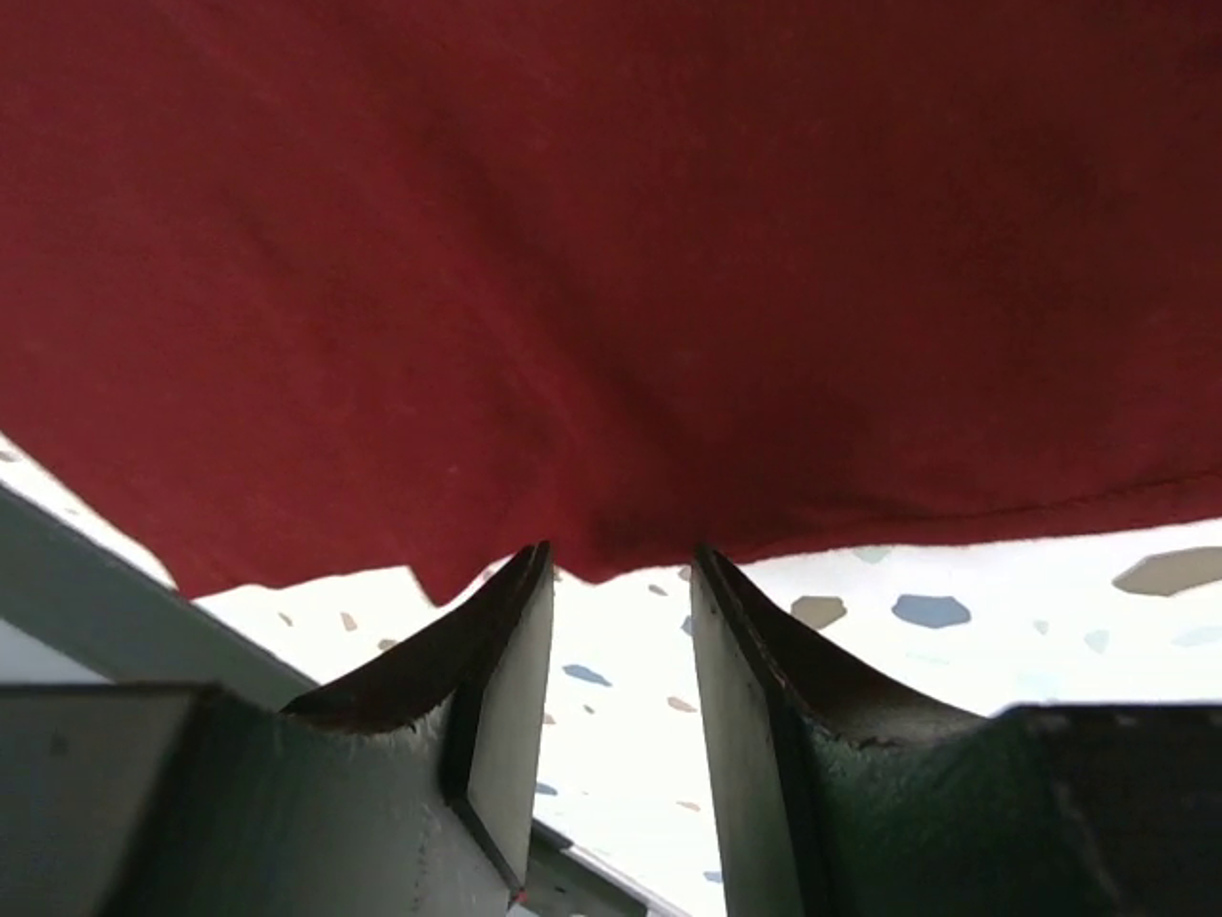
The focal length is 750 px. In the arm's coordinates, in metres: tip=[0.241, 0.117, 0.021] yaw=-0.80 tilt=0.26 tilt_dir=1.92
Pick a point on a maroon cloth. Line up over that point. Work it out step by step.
Maroon cloth: pixel (430, 285)
Spot straight below the gripper: (635, 512)
Error right in the image: about -0.042 m
Error up in the image: about 0.043 m
Image right, in the arm's axes = (cos(yaw), sin(yaw)) = (cos(-0.80), sin(-0.80)) = (0.697, -0.717)
Image up, in the arm's axes = (-sin(yaw), cos(yaw)) = (0.717, 0.697)
Move = error right * image right + error up * image up = -0.042 * (0.697, -0.717) + 0.043 * (0.717, 0.697) = (0.002, 0.060) m
Target = tip + move = (0.241, 0.117) + (0.002, 0.060) = (0.243, 0.177) m
Distance to move = sqrt(0.002^2 + 0.060^2) = 0.060 m
Lined up before moving (within 0.02 m)? 0.060 >= 0.02, so no
